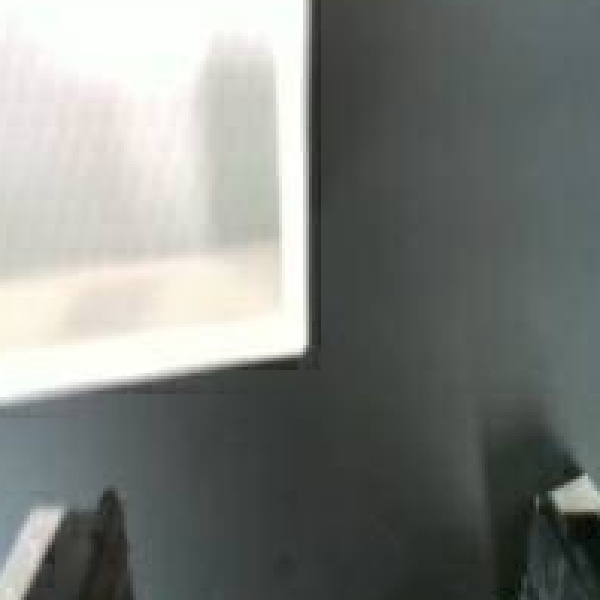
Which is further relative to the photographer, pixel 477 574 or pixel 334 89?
pixel 477 574

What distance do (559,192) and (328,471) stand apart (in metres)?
0.098

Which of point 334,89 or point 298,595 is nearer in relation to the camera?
point 334,89

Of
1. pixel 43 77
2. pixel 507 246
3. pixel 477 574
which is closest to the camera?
pixel 43 77

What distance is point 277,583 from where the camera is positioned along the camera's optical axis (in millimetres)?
186

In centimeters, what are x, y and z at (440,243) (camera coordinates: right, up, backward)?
(4.9, 1.1, -16.5)

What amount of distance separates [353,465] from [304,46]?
0.285ft

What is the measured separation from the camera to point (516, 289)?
17.1cm

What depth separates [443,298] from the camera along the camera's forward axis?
16.9cm

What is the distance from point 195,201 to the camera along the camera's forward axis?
15.3 cm

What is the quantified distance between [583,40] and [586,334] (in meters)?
0.060

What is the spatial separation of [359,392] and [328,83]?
0.206 ft

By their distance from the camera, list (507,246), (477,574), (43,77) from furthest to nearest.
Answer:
1. (477,574)
2. (507,246)
3. (43,77)

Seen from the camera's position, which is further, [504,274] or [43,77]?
[504,274]

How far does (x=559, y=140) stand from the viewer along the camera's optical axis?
0.161 metres

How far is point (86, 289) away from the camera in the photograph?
154mm

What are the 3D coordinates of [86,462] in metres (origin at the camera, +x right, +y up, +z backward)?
(-0.075, -0.032, -0.170)

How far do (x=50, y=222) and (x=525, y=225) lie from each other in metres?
0.157

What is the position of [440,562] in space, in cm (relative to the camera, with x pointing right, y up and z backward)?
(5.6, -5.9, -19.1)

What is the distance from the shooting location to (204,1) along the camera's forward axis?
14.1cm

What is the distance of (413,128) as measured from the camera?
15.6 cm

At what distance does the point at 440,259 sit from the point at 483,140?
26mm

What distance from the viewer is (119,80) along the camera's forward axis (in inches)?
5.66
